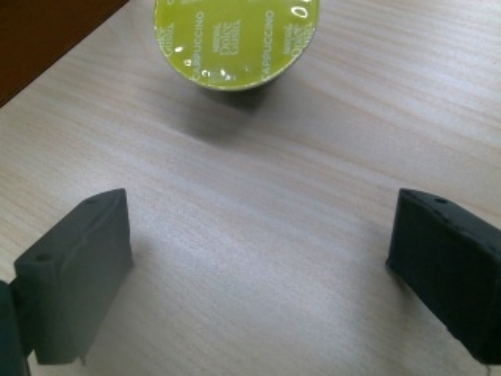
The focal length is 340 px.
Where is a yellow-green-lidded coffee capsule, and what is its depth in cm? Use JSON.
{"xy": [232, 43], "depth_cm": 10.3}
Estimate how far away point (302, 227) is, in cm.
10.9
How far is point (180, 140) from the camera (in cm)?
12.5
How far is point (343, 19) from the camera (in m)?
0.156
